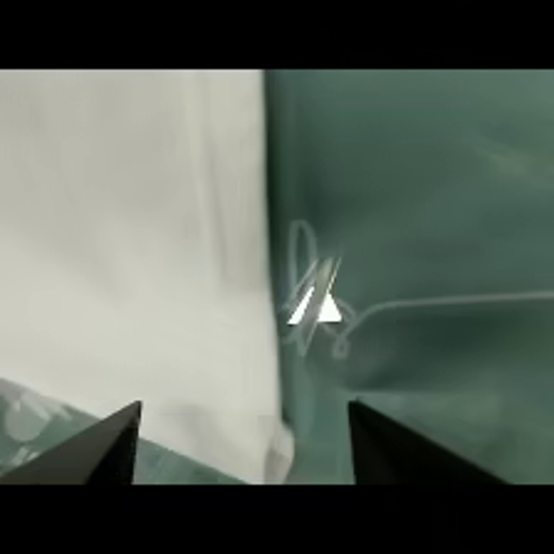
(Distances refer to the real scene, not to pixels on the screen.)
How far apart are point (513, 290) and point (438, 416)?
51 mm

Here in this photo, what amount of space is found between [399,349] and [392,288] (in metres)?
0.021

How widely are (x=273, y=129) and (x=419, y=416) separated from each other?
0.095 m

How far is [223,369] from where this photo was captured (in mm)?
197

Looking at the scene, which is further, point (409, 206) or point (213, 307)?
point (213, 307)

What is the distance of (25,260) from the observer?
209 millimetres

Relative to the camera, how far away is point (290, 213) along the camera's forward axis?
5.63 inches

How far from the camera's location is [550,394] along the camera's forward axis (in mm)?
142

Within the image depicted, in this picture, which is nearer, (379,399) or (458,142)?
(458,142)

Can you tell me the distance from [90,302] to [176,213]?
0.066 meters

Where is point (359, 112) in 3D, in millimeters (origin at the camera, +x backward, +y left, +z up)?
(-118, -25, 41)

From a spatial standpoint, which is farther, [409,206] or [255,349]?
[255,349]

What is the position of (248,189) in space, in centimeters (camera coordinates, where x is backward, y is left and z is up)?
(-14.4, -0.2, 3.0)

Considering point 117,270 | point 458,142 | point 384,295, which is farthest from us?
point 117,270

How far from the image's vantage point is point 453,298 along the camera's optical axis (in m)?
0.137

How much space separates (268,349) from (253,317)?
0.013 metres

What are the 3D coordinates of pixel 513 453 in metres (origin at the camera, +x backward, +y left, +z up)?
(-0.162, -0.077, -0.041)

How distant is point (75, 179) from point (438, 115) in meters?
0.107

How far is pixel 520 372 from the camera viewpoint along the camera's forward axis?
142mm

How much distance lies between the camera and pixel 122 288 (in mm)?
195

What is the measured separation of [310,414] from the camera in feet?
0.631

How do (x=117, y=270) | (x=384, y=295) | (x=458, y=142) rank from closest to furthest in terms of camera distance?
(x=458, y=142), (x=384, y=295), (x=117, y=270)

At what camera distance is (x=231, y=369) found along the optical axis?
0.196 meters
